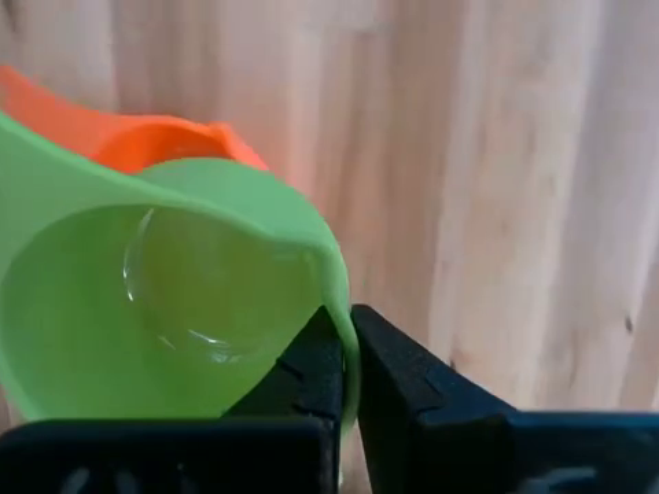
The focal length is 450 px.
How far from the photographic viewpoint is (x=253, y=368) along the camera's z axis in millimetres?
131

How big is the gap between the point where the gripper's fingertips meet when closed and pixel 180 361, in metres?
0.06

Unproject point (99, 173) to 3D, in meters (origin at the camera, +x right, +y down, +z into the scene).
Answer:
(-0.045, -0.014, 0.083)

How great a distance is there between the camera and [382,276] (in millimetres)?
235

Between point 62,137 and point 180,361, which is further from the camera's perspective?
point 62,137

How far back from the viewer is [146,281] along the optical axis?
0.13 m

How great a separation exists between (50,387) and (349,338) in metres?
0.08

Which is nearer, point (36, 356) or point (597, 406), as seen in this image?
point (36, 356)

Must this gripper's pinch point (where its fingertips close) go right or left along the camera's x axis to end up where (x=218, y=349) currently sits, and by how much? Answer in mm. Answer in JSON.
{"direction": "left", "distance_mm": 38}

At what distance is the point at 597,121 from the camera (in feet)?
0.69

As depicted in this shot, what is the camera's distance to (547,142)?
21.3cm

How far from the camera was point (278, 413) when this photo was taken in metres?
0.06

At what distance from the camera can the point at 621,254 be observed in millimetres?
224

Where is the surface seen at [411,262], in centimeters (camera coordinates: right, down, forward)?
(4.2, 0.8, 23.2)

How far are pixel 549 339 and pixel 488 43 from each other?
15.1 centimetres

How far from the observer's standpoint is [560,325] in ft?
0.77

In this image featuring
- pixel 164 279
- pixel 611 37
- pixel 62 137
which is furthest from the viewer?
pixel 611 37

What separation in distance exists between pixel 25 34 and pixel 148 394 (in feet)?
0.66

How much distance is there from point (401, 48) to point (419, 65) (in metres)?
0.01

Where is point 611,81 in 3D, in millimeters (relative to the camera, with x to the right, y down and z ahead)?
(126, -74, 205)

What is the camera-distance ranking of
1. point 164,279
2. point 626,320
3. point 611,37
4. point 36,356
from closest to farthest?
point 36,356 < point 164,279 < point 611,37 < point 626,320

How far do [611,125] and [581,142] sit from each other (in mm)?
14

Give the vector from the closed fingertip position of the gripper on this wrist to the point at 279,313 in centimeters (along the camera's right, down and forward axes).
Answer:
(-1.9, 0.1, 2.0)

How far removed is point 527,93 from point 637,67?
0.05 m

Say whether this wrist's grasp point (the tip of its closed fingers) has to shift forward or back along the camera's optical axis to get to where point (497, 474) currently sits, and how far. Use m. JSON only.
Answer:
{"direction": "back", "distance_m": 0.069}

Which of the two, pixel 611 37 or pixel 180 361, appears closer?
pixel 180 361

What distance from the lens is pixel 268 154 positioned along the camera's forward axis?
222 millimetres
